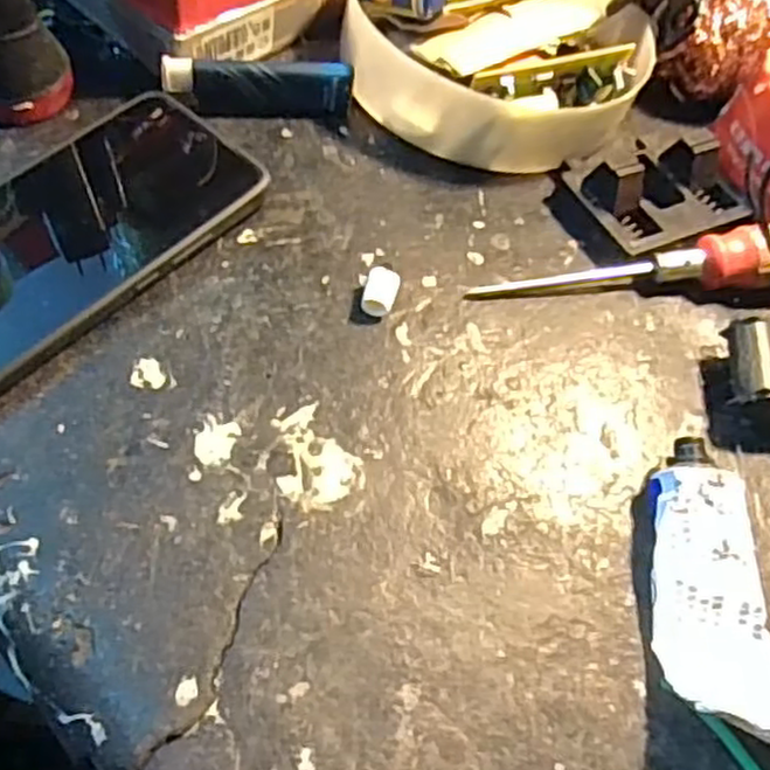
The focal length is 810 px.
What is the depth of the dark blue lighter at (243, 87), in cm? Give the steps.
Opposite edges: (161, 84), (351, 91)
Real size ≈ 8.2 cm
Size in the image = √((351 - 161)² + (91 - 84)²) = 190 px
Depth = focal length · real size / size in the image = 810 · 8.2 / 190 = 35.0 cm
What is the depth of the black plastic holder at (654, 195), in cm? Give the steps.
Opposite edges: (572, 198), (718, 146)
Real size ≈ 6.3 cm
Size in the image = √((718 - 572)² + (198 - 146)²) = 155 px
Depth = focal length · real size / size in the image = 810 · 6.3 / 155 = 32.9 cm
